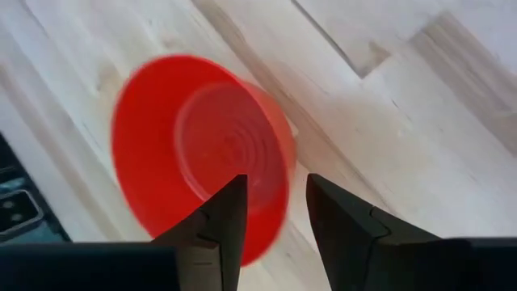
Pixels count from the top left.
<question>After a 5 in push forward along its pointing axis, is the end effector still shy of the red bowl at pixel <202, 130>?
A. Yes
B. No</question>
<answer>B.</answer>
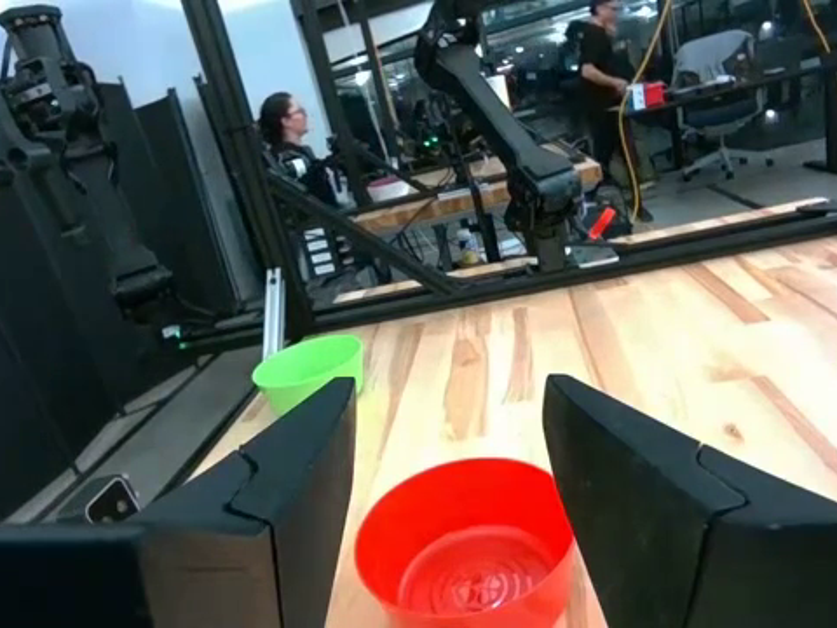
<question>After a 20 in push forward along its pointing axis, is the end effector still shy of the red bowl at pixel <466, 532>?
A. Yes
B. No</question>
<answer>B.</answer>
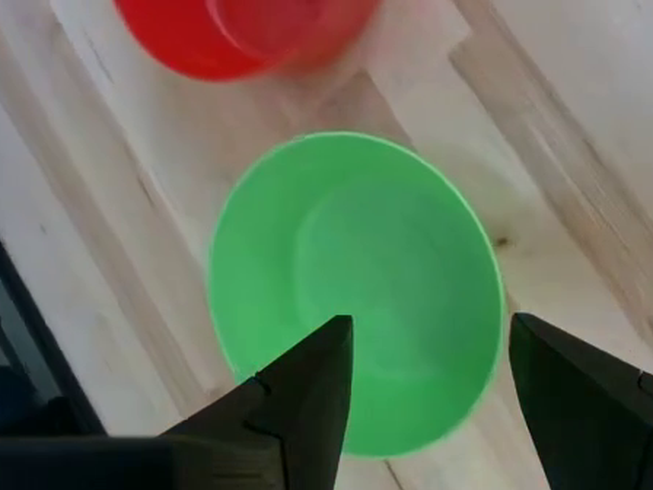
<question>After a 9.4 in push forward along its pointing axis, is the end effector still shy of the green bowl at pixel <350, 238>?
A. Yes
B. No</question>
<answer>B.</answer>
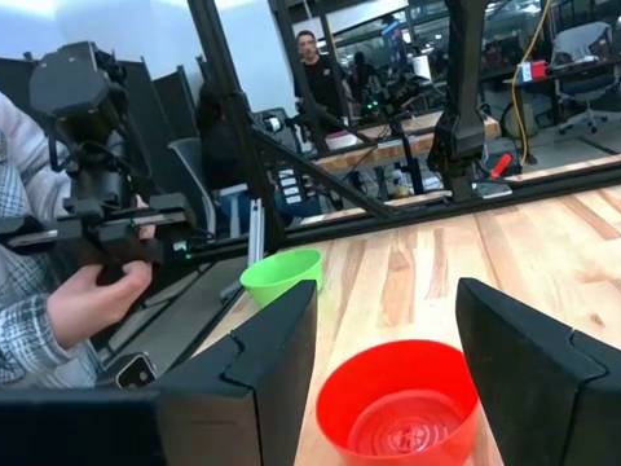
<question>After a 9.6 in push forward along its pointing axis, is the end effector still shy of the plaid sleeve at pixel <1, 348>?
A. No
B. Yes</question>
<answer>A.</answer>
